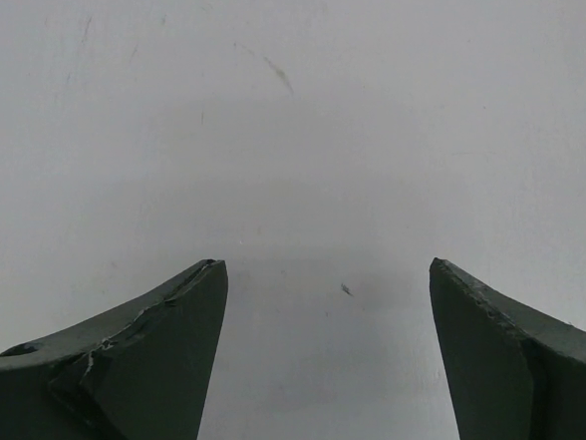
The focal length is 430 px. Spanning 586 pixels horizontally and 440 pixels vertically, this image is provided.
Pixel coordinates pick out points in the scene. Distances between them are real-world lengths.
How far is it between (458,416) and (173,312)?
0.080 meters

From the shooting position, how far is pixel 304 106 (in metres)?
0.219

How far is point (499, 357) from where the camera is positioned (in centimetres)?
8.4

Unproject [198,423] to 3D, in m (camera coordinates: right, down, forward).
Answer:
(-0.026, 0.058, 0.125)

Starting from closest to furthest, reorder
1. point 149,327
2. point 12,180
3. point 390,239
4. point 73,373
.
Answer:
point 73,373, point 149,327, point 390,239, point 12,180

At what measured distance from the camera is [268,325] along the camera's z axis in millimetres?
192

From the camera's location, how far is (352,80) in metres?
0.219

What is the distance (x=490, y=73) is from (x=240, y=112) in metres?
0.128

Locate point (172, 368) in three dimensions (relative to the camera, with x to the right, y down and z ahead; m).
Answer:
(-0.028, 0.035, 0.105)

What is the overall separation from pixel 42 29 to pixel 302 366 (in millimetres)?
244

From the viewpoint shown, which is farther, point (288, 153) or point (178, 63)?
point (178, 63)

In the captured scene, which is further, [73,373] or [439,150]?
[439,150]

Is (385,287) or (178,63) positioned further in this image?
(178,63)

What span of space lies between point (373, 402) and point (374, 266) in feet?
0.184

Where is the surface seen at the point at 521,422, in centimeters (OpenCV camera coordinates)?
(4.1, 3.6, 7.4)

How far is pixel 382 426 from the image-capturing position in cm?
17.2

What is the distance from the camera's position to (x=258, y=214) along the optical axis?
0.679 ft

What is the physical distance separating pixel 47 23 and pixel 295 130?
0.170 metres

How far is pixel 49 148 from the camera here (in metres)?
0.238

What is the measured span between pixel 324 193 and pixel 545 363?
14.5 centimetres

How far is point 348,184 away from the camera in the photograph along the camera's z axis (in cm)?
20.3

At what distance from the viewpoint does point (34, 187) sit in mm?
233

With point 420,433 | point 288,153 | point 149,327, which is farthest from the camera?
point 288,153
